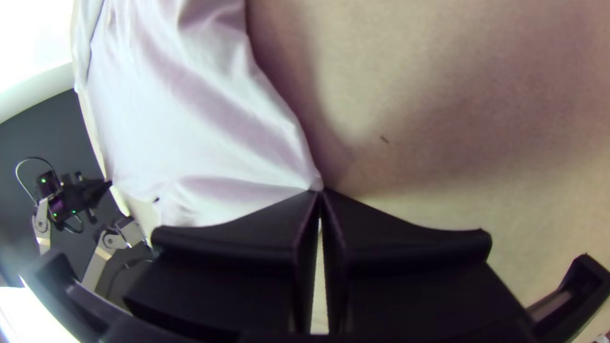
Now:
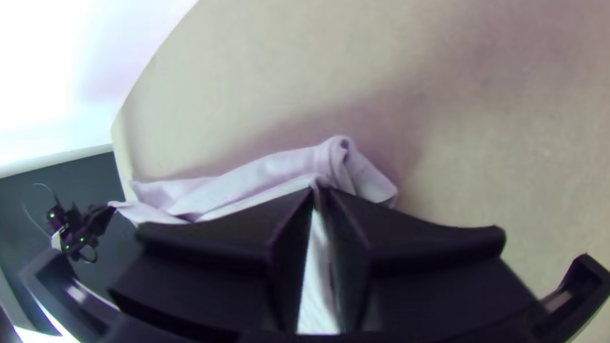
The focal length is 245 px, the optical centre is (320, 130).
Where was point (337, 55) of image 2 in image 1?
out of view
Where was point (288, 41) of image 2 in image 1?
out of view
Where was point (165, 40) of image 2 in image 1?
out of view
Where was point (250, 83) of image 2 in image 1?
out of view
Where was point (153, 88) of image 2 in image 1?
out of view
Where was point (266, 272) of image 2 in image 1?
on the gripper
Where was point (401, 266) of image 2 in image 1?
on the gripper
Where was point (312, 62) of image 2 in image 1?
out of view
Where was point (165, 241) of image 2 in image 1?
on the gripper
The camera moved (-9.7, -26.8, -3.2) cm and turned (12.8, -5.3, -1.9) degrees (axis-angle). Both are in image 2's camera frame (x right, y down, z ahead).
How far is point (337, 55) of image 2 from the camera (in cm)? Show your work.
Same point in image 1: out of view, so can't triangulate
Depth by eye: about 13.2 cm
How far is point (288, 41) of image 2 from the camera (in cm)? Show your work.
Same point in image 1: out of view, so can't triangulate
Depth by eye: about 14.8 cm
